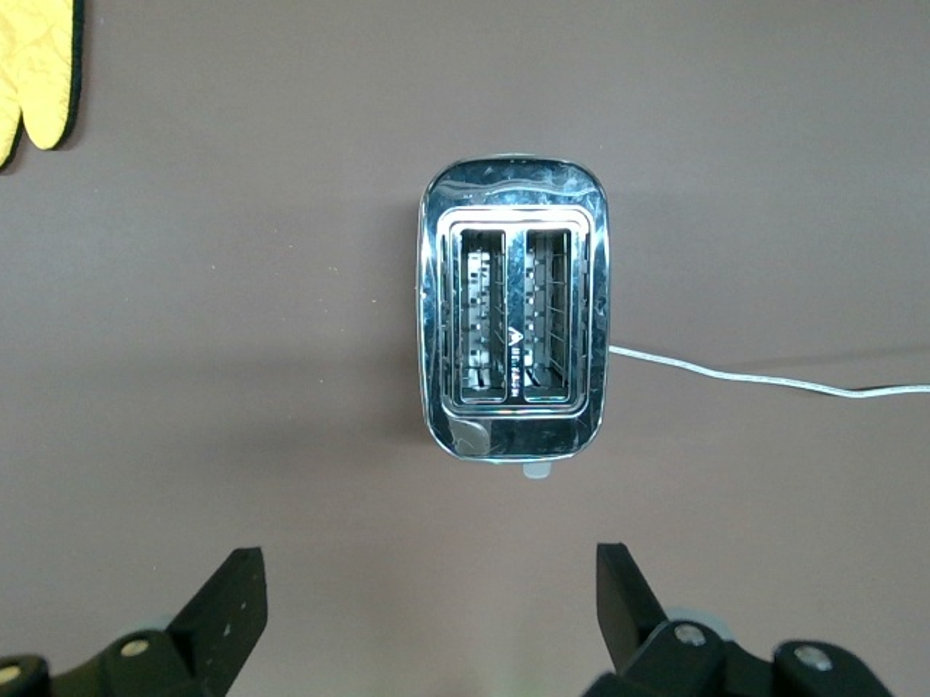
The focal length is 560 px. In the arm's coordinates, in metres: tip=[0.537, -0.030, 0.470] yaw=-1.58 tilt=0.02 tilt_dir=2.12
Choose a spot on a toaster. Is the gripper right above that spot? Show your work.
Toaster: pixel (513, 327)
Where the gripper would land: (456, 379)
Error right in the image ≈ 0.047 m
Error up in the image ≈ 0.040 m
Image right, in the arm's axes = (cos(yaw), sin(yaw)) = (cos(-1.58), sin(-1.58)) = (-0.009, -1.000)
Image up, in the arm's axes = (-sin(yaw), cos(yaw)) = (1.000, -0.009)
Move = error right × image right + error up × image up = 0.047 × (-0.009, -1.000) + 0.040 × (1.000, -0.009) = (0.040, -0.047) m
Goal = tip + move = (0.537, -0.030) + (0.040, -0.047) = (0.577, -0.077) m
Distance to move = √(0.040² + (-0.047)²) = 0.062 m
Lined up (within 0.02 m)? 0.062 ≥ 0.02, so no
